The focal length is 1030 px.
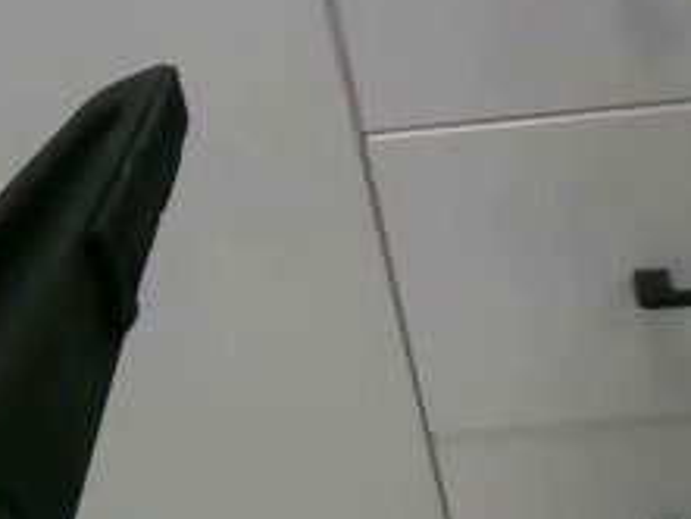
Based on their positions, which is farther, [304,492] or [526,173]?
[304,492]

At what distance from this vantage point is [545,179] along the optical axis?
52.6cm

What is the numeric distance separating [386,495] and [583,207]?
25.0 cm

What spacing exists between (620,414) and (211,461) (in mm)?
258

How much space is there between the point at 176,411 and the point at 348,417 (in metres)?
0.10

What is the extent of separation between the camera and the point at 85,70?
533mm

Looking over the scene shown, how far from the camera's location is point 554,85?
0.50m

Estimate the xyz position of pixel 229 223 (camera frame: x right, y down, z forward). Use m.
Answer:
(-0.059, -0.020, 0.574)

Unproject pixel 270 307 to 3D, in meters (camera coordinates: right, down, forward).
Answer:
(-0.039, 0.027, 0.603)

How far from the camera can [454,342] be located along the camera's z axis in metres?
0.60

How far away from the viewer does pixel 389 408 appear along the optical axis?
0.64 m

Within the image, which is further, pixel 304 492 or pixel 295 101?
pixel 304 492

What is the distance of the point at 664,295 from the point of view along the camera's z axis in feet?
1.76

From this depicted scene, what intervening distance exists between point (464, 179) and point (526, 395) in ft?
0.50

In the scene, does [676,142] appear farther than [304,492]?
No

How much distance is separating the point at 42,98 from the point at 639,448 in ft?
1.31

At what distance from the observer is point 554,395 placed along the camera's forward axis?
0.61 meters

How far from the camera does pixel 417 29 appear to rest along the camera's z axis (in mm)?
491

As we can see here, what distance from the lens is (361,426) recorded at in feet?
2.12

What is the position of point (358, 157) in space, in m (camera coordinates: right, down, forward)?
(0.008, -0.052, 0.537)

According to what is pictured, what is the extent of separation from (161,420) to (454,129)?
0.904 feet
